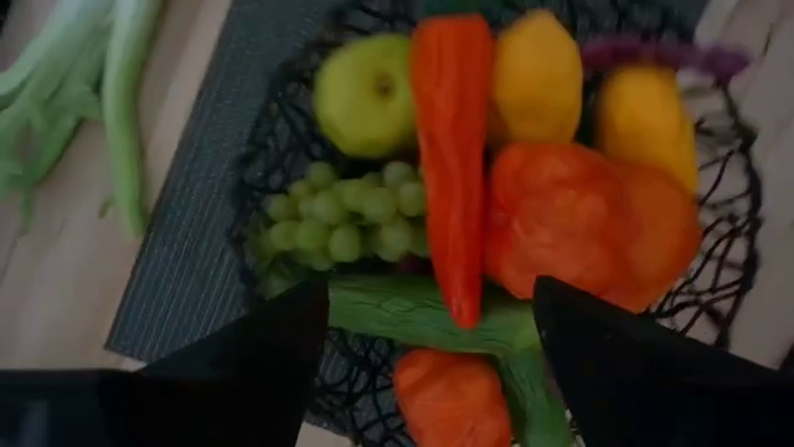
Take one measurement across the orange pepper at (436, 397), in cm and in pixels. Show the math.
True size ≈ 5.9 cm
Edges: (396, 397), (504, 397)
Apparent size = 504 − 396 = 108 px
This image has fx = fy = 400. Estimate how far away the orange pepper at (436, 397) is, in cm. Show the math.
Depth = focal length × true size ÷ apparent size = 400 × 5.9 ÷ 108 = 21.9 cm
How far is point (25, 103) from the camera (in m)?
0.29
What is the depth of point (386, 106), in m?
0.21
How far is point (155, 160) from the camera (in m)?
0.33
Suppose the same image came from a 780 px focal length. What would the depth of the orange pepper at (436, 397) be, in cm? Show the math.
Depth = focal length × true size ÷ apparent size = 780 × 5.9 ÷ 108 = 42.6 cm
